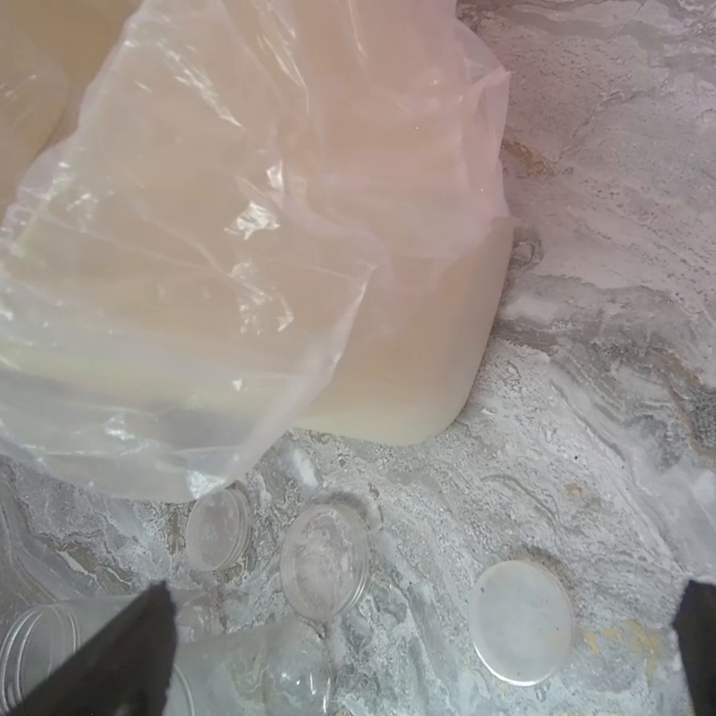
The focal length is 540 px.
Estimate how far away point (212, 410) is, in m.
0.154
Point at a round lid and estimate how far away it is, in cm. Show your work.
Location: (519, 605)
Edges: (469, 622), (573, 622)
Apparent size = 573 - 469 = 104 px
Real size ≈ 5.7 cm
Distance = focal length × real size / apparent size = 540 × 5.7 / 104 = 29.6 cm
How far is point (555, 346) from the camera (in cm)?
33.1
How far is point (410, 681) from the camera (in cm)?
30.9
